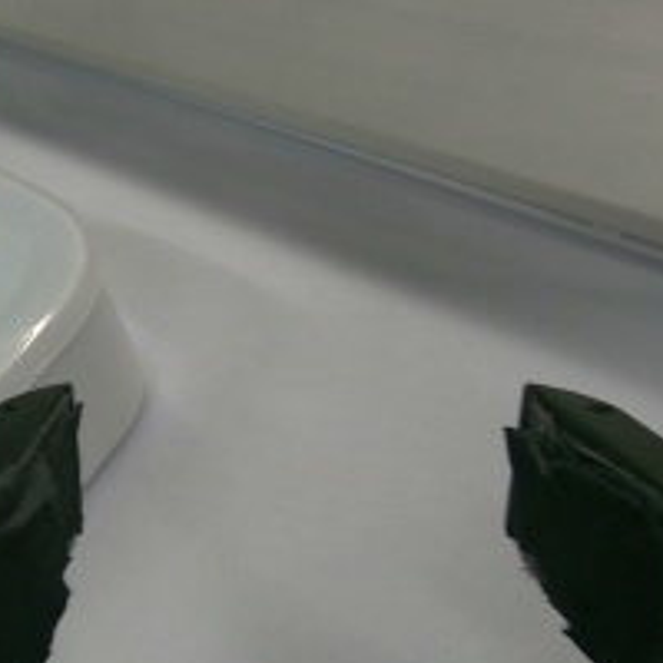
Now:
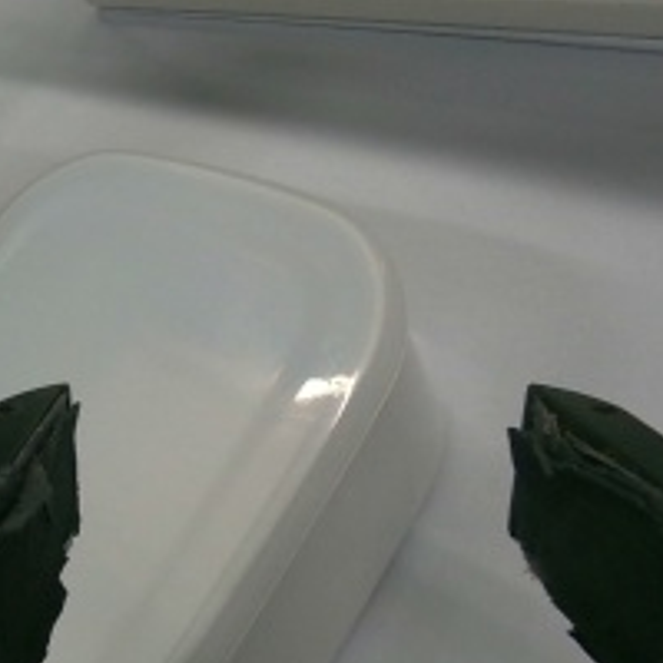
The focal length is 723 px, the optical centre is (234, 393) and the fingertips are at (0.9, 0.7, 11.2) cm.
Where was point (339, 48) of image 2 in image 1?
[136, 104]
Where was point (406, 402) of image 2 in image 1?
[107, 355]
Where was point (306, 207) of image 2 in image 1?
[45, 202]
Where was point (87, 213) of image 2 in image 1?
out of view
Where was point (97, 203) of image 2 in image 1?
out of view
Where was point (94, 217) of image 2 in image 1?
out of view
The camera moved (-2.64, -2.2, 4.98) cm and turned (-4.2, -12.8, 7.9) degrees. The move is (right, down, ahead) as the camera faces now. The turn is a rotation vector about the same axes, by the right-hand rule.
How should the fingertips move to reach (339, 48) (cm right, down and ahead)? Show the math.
Same point in image 1: (136, 104)
Lens distortion: small
Without the rotation = (136, 104) rotated by (4.2, 12.8, -7.9) degrees = (254, 50)
Shift in x = 254 − 339 = -85 px
Pixels from centre = 254 − 234 = 20 px
Depth = (focal length × move right − pixels from centre × move ahead) ÷ shift = (723 × (-2.64) − 20 × 4.98) ÷ (-85) = (-1908.72 − 99.6) ÷ (-85) = -2008.32 ÷ (-85) = 23.6 cm
Right of the camera ≈ 3.5 cm
Down from the camera ≈ -11.4 cm
Offset = (right, down, depth) − fingertips = (3.5, -11.4, 23.6) − (0.9, 0.7, 11.2) = (2.6, -12.1, 12.4) cm
Is that point where the fingertips would close? no
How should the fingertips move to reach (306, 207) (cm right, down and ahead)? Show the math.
Same point in image 1: (45, 202)
Lens distortion: small
Without the rotation = (45, 202) rotated by (4.2, 12.8, -7.9) degrees = (181, 169)
Shift in x = 181 − 306 = -125 px
Pixels from centre = 181 − 234 = -53 px
Depth = (focal length × move right − pixels from centre × move ahead) ÷ shift = (723 × (-2.64) − (-53) × 4.98) ÷ (-125) = (-1908.72 − (-263.94)) ÷ (-125) = -1644.78 ÷ (-125) = 13.2 cm
Right of the camera = (x − centre x) × depth ÷ focal length = (306 − 234) × 13.2 ÷ 723 = 1.3 cm
Down from the camera = (y − centre y) × depth ÷ focal length = (207 − 393) × 13.2 ÷ 723 = -3.4 cm
Offset = (right, down, depth) − fingertips = (1.3, -3.4, 13.2) − (0.9, 0.7, 11.2) = (0.4, -4.1, 2.0) cm
Is that point where the fingertips would close? no
